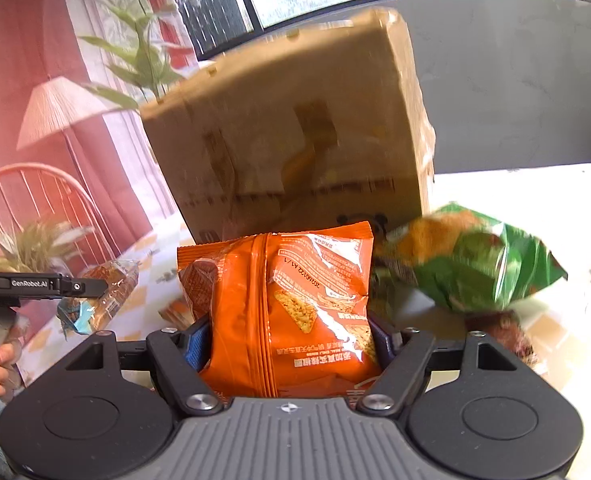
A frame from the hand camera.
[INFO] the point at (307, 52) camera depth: 7.3 in
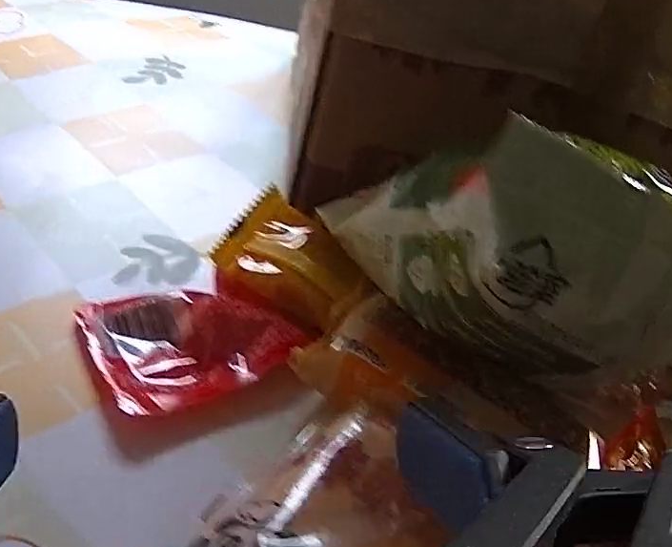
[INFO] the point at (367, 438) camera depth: 7.8 in
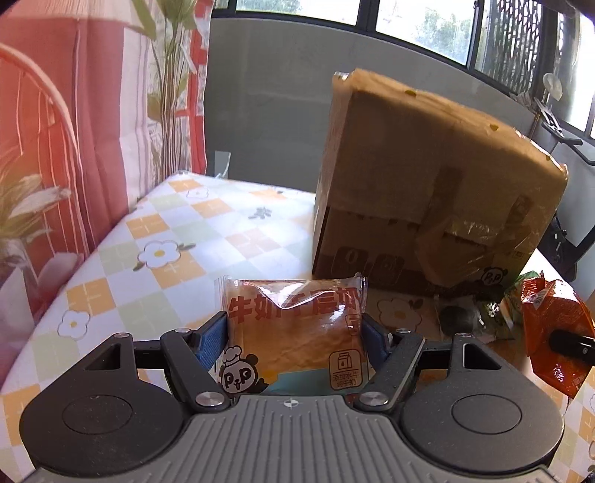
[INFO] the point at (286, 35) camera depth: 40.9 in
